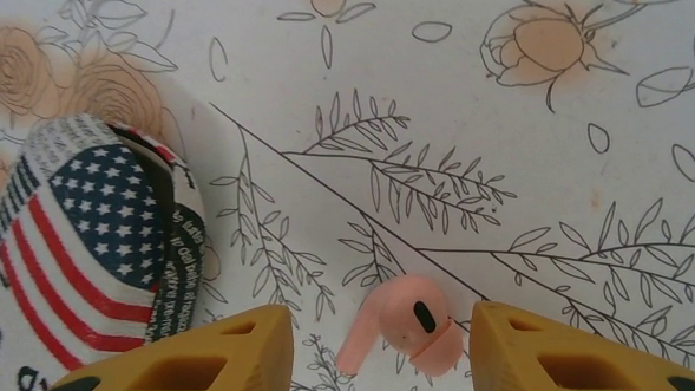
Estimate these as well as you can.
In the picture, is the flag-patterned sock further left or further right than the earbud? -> Left
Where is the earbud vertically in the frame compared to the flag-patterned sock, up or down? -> Down
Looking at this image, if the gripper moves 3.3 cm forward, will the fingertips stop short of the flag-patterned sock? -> No
